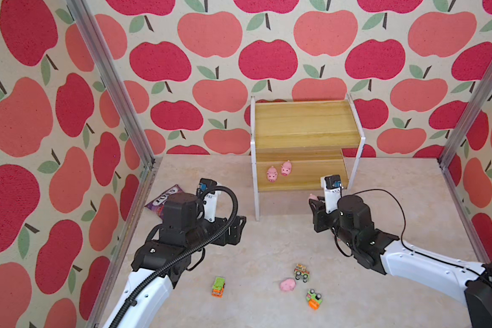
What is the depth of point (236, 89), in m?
1.04
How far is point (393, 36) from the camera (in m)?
0.92
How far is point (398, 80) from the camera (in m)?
1.03
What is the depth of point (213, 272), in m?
0.93
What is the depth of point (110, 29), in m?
0.89
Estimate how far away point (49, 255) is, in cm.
72.0
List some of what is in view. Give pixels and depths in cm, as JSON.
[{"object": "yellow green toy car", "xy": [301, 272], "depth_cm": 90.3}, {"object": "orange green toy car", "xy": [218, 288], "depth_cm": 87.5}, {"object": "orange toy car with eyes", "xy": [314, 299], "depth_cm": 85.9}, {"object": "purple candy bag", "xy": [157, 204], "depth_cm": 106.2}]
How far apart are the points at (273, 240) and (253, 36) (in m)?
0.63
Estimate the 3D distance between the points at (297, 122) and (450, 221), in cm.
63.7
